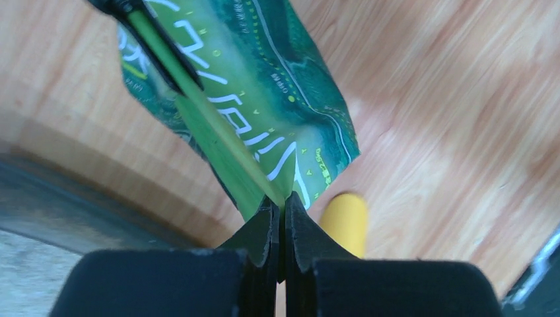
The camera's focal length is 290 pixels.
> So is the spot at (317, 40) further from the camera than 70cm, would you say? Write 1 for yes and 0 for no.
0
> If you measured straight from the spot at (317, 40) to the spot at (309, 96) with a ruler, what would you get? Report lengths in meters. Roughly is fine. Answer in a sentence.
The distance separating the spot at (317, 40) and the spot at (309, 96) is roughly 0.14m.
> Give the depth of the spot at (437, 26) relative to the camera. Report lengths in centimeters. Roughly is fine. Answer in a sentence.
The estimated depth of the spot at (437, 26) from the camera is 31cm.
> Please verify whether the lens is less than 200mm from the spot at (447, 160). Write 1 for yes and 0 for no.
0
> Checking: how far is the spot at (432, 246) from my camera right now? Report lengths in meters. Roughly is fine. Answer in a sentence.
In camera coordinates, the spot at (432, 246) has a depth of 0.35m.
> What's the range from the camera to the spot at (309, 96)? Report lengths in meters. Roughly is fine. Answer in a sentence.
The camera is separated from the spot at (309, 96) by 0.20m.
